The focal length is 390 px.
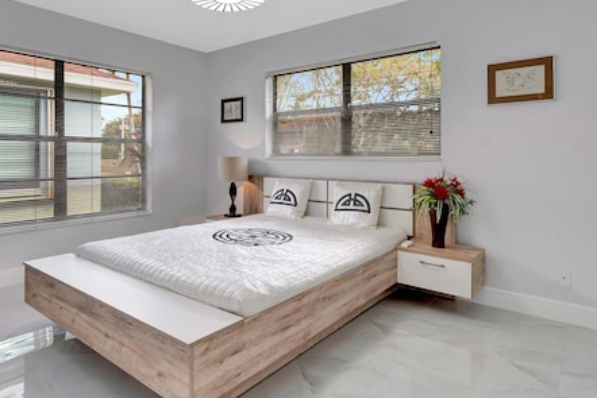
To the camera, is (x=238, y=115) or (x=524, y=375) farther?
(x=238, y=115)

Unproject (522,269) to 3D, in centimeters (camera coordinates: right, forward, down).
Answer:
(170, 321, 52)

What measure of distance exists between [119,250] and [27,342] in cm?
81

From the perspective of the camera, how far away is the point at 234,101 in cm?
488

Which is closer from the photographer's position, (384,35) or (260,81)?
(384,35)

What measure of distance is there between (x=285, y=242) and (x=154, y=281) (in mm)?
1056

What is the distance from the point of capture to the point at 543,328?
9.77ft

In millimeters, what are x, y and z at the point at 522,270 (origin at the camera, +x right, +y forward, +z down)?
(1699, 3211, 531)

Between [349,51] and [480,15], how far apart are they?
47.3 inches

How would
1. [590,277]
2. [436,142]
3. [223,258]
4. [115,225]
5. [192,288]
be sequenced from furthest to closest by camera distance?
[115,225] → [436,142] → [590,277] → [223,258] → [192,288]

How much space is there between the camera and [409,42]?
353 centimetres

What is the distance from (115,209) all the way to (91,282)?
7.63 feet

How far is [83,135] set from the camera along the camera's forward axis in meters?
4.01

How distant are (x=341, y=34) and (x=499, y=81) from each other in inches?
62.2

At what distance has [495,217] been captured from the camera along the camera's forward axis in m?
3.29

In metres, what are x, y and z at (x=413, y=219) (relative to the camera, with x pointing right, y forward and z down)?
(1.00, 3.58, 0.16)

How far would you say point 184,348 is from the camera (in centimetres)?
162

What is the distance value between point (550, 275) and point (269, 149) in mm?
2944

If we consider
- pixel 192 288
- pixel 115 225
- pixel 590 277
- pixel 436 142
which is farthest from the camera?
pixel 115 225

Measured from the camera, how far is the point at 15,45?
130 inches

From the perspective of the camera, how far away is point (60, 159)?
385 centimetres

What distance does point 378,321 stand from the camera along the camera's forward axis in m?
3.03

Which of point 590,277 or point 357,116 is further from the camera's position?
point 357,116
